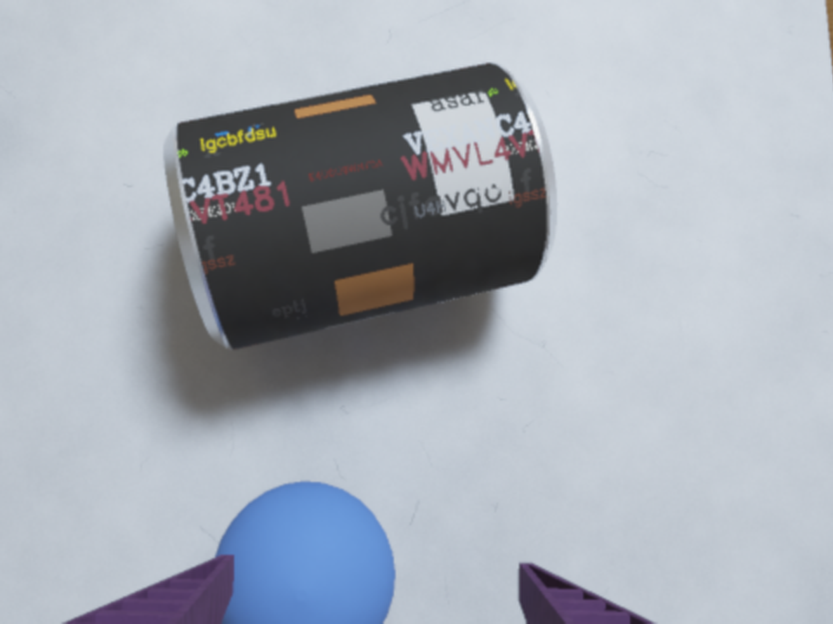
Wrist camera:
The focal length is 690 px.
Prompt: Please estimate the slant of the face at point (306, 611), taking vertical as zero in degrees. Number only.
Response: 81

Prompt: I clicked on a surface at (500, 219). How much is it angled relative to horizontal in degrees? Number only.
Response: 36

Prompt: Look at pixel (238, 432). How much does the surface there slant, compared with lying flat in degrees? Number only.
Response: 0

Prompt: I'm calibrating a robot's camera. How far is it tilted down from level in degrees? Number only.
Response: 77

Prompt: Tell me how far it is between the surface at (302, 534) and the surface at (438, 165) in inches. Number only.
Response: 4.4

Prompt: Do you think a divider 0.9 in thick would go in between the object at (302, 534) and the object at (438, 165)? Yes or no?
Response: Yes

